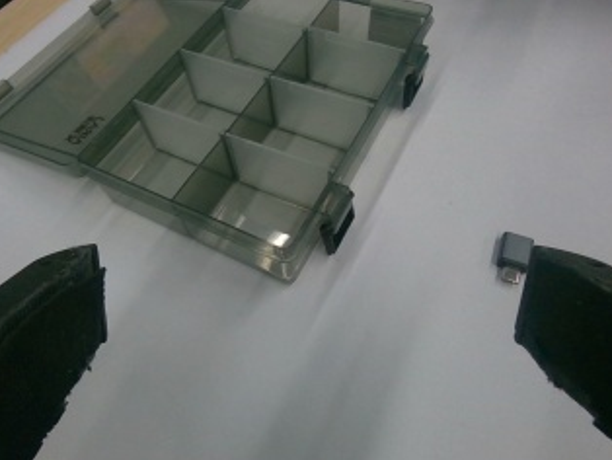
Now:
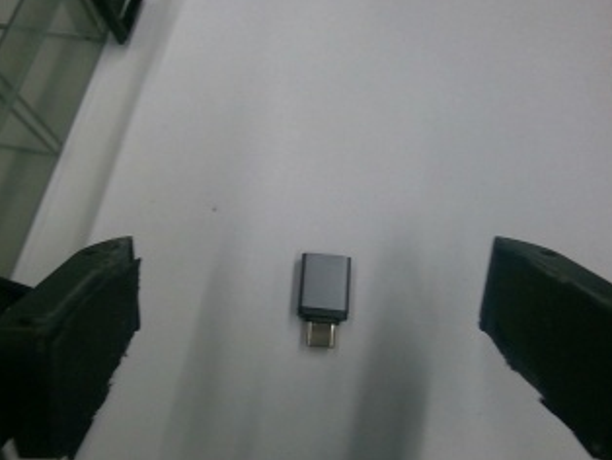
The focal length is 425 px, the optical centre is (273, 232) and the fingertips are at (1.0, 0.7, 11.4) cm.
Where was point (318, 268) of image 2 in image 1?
[514, 241]
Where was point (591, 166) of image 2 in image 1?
out of view
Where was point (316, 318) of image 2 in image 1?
[510, 266]
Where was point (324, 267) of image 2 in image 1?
[518, 241]
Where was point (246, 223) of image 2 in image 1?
[469, 212]
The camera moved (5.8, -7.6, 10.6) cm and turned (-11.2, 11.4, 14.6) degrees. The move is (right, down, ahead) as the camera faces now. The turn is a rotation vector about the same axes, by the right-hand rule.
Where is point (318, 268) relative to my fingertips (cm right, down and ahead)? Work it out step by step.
Match in image 1: (514, 241)
Lens distortion: small
Corrected for the turn = (514, 241) rotated by (11.2, -11.4, -14.6) degrees = (403, 113)
Parallax in y = 113 - 268 = -155 px
Pixels from centre = 113 - 232 = -119 px
Depth = (focal length * move down - pixels from centre * move ahead) / parallax = (425 * (-7.6) - (-119) * 10.6) / (-155) = (-3230 - (-1261.4)) / (-155) = -1968.6 / (-155) = 12.7 cm
Right of the camera = (x - centre x) * depth / focal length = (318 - 273) * 12.7 / 425 = 1.3 cm
Down from the camera = (y - centre y) * depth / focal length = (268 - 232) * 12.7 / 425 = 1.1 cm
Offset = (right, down, depth) - fingertips = (1.3, 1.1, 12.7) - (1.0, 0.7, 11.4) = (0.3, 0.4, 1.3) cm
Would closing now pinch that exact spot? maybe
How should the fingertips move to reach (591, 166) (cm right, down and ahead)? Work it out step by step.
Match in image 1: out of view, so can't triangulate
Depth by eye ~ 14.2 cm
Right of the camera ~ 10.8 cm
Down from the camera ~ -2.2 cm
Offset = (right, down, depth) - fingertips = (10.8, -2.2, 14.2) - (1.0, 0.7, 11.4) = (9.8, -2.9, 2.8) cm
Would closing now pinch that exact spot? no
